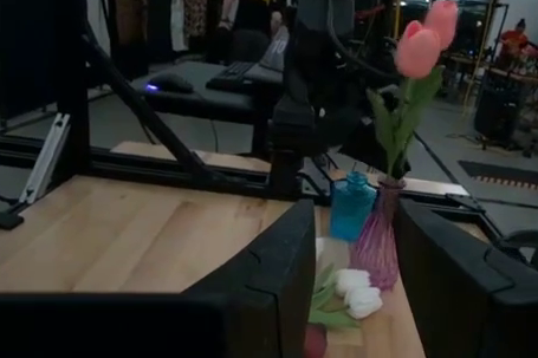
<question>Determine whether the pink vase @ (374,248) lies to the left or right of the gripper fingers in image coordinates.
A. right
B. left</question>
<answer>A</answer>
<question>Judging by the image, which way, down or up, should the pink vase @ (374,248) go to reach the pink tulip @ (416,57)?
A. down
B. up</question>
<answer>B</answer>
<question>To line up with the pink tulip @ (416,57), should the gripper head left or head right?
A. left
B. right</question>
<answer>B</answer>
